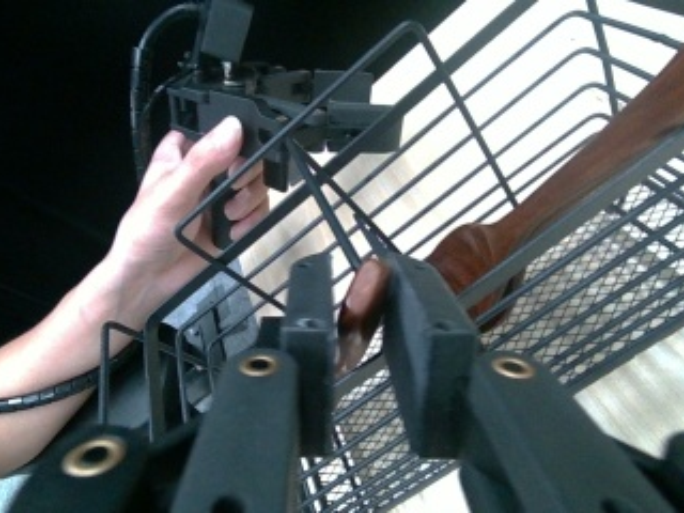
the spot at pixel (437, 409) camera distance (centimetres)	7.6
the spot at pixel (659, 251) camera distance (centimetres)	21.8
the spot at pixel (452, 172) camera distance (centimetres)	31.1
